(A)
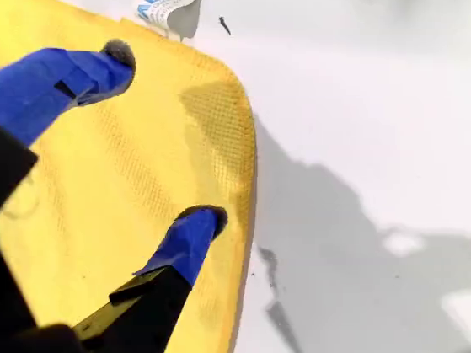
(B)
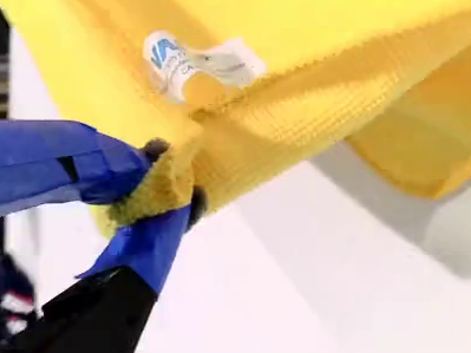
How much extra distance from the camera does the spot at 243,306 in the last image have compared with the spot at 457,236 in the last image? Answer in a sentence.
From the camera, the spot at 243,306 in the last image is more distant than the spot at 457,236 in the last image by 11.2cm.
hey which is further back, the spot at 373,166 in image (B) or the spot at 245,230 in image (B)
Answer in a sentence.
When the spot at 373,166 in image (B) and the spot at 245,230 in image (B) are compared by camera distance, the farther is the spot at 245,230 in image (B).
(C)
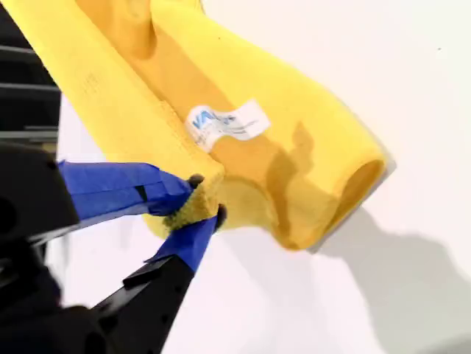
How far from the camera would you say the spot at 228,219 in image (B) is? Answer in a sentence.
Measured from the camera, the spot at 228,219 in image (B) is 31.9cm away.
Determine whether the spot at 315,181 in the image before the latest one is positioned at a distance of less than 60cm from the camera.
yes
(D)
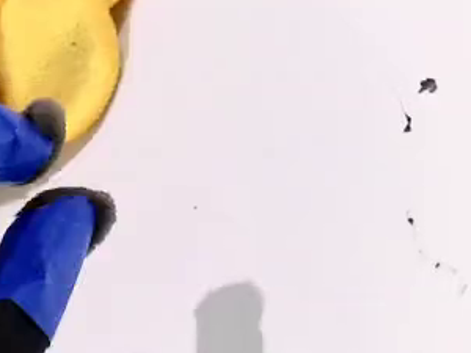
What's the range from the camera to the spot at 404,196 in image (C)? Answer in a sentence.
Measured from the camera, the spot at 404,196 in image (C) is 16.2cm away.
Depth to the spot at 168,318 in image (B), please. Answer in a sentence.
Looking through the camera, the spot at 168,318 in image (B) is about 38.5cm away.
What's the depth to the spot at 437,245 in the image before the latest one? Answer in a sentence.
The distance between the lens and the spot at 437,245 in the image before the latest one is 15.0cm.
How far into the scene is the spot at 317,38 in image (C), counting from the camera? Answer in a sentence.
Seen from the camera, the spot at 317,38 in image (C) lies at a depth of 19.3cm.
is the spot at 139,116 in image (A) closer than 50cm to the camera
yes
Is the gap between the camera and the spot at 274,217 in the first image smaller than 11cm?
no
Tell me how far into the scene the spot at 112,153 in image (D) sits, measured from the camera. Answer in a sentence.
The spot at 112,153 in image (D) has a depth from the camera of 22.2cm.
